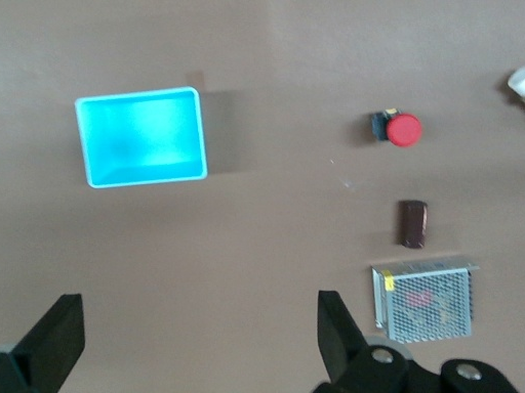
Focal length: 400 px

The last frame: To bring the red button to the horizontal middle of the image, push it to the left.
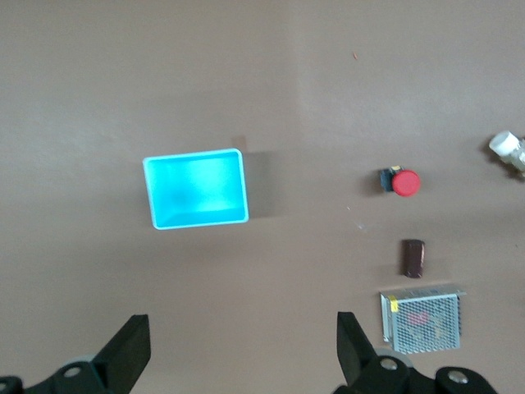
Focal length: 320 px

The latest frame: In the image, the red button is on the right.
